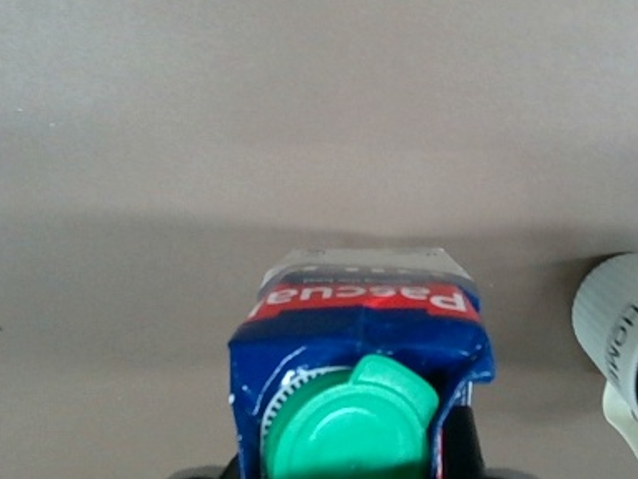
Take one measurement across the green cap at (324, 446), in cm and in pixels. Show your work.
Physical span ≈ 3.0 cm
Opposite edges: (265, 437), (427, 464)
Span in the image = √((427 − 265)² + (464 − 437)²) = 164 px
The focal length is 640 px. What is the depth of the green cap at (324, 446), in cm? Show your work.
Depth = focal length × physical span / span in the image = 640 × 3.0 / 164 = 11.7 cm
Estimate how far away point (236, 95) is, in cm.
36.3
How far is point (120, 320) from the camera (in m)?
0.39
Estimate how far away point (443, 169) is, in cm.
38.0
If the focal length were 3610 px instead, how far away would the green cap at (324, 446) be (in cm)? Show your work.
Depth = focal length × physical span / span in the image = 3610 × 3.0 / 164 = 66.0 cm
